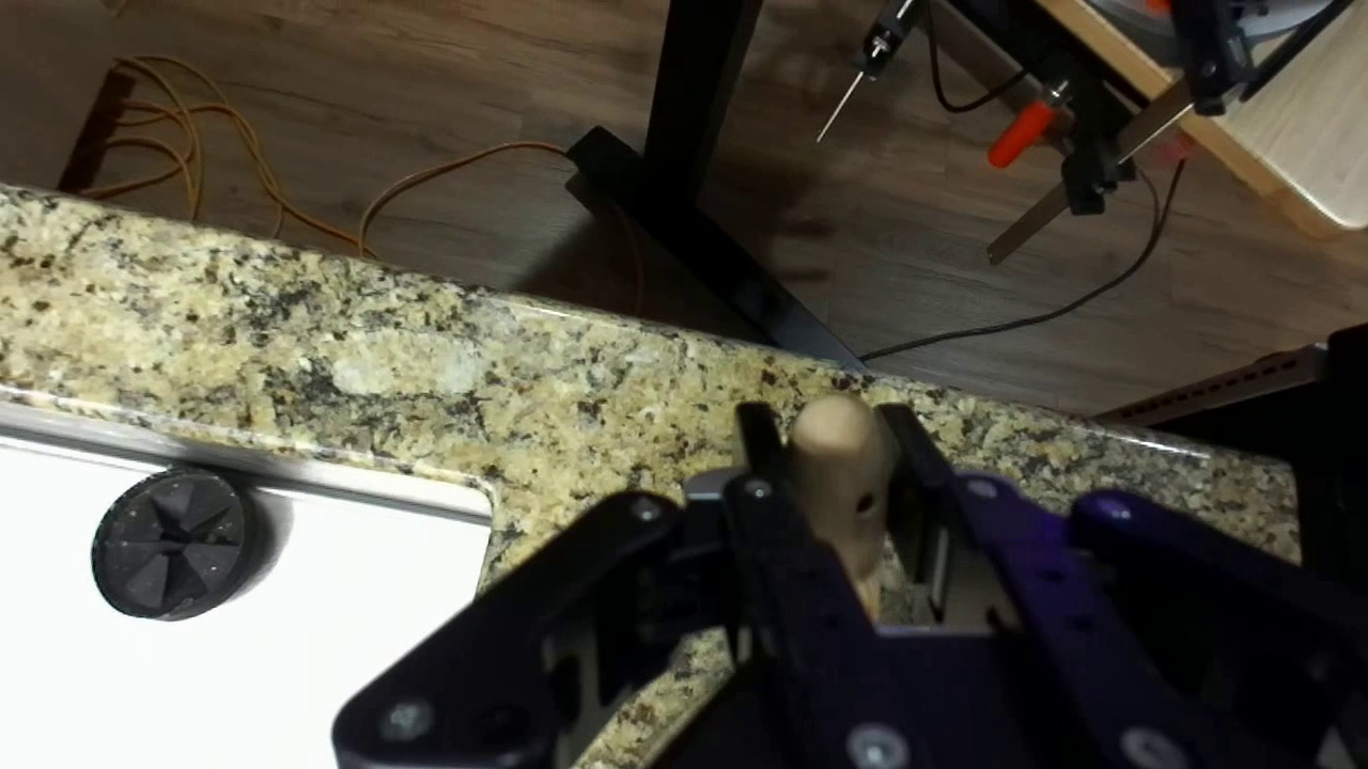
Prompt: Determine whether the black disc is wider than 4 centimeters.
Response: yes

